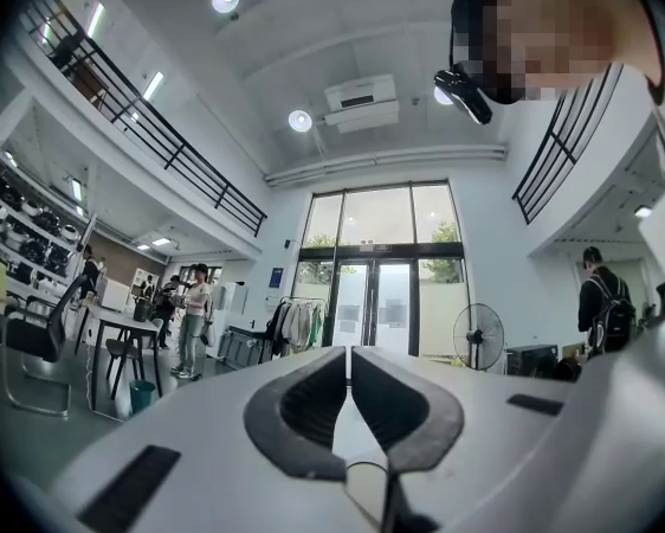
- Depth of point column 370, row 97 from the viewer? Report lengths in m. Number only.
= 2.29
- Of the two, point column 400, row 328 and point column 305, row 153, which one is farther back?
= point column 305, row 153
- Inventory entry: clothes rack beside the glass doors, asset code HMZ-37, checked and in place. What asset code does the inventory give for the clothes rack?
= HMZ-37
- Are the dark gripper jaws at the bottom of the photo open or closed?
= Closed, or nearly so
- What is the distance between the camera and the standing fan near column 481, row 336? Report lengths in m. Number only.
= 1.65
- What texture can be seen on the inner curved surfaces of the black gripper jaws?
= They have fine ridges running along them.
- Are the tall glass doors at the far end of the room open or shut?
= Shut
